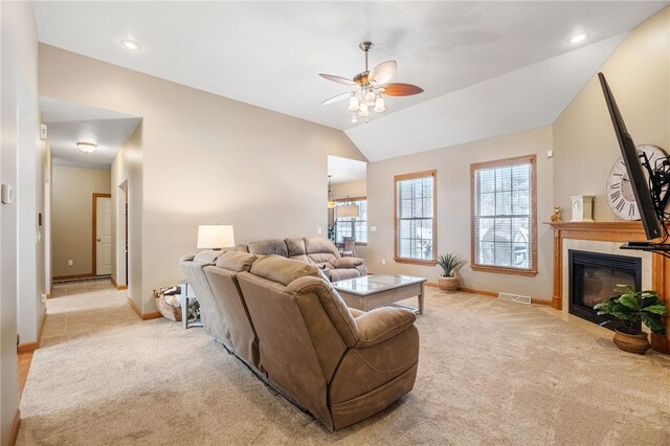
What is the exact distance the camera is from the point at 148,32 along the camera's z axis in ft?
10.7

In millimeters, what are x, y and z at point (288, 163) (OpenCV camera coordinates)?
(-833, -1057, 5672)

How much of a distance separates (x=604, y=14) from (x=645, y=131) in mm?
1226

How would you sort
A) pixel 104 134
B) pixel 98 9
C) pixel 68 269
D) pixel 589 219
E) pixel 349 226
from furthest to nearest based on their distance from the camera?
1. pixel 349 226
2. pixel 68 269
3. pixel 104 134
4. pixel 589 219
5. pixel 98 9

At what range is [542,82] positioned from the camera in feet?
13.8

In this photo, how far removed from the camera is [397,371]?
204 centimetres

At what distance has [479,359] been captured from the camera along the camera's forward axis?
288 centimetres

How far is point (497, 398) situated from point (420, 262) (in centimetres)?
434

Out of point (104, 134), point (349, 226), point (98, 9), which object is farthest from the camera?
point (349, 226)

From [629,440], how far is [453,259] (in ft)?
13.7

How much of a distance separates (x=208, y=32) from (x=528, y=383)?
428 centimetres

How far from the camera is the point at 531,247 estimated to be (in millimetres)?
5055

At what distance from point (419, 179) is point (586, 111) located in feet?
9.80

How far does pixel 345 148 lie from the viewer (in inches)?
267

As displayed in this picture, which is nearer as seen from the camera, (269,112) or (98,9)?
(98,9)

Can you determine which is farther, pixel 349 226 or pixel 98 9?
pixel 349 226

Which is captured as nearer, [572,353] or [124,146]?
[572,353]

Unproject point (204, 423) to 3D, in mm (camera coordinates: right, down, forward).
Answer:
(-806, 1240, 1963)

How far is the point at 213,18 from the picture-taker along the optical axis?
3.01m

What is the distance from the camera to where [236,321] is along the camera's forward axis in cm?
249

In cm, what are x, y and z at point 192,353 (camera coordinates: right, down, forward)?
(-137, 125, 304)

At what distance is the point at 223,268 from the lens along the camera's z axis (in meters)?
2.42

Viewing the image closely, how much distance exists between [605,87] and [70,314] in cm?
599
